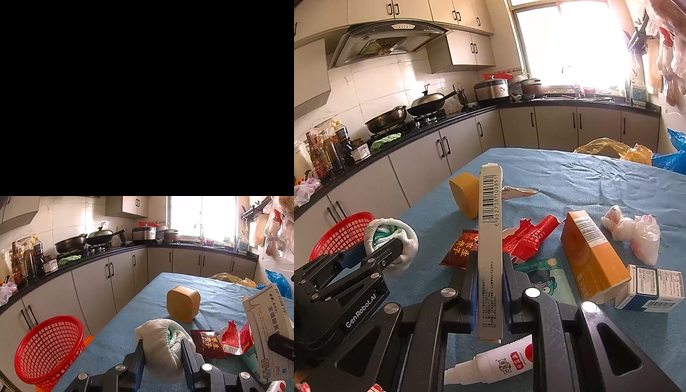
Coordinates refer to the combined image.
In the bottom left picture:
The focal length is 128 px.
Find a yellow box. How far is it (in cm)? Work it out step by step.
Pixel: (183, 306)
Edge pixels: (166, 298), (199, 309)
Size in pixels = √((199 - 166)² + (309 - 298)²) = 35 px
Physical size ≈ 7.1 cm
Distance = focal length · physical size / size in pixels = 128 · 7.1 / 35 = 26.0 cm
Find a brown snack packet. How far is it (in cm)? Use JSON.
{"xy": [208, 345], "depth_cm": 17.1}
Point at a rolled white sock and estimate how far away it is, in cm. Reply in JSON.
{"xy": [162, 359], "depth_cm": 9.4}
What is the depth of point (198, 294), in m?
0.24
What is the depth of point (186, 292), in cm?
23.9
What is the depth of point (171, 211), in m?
1.70
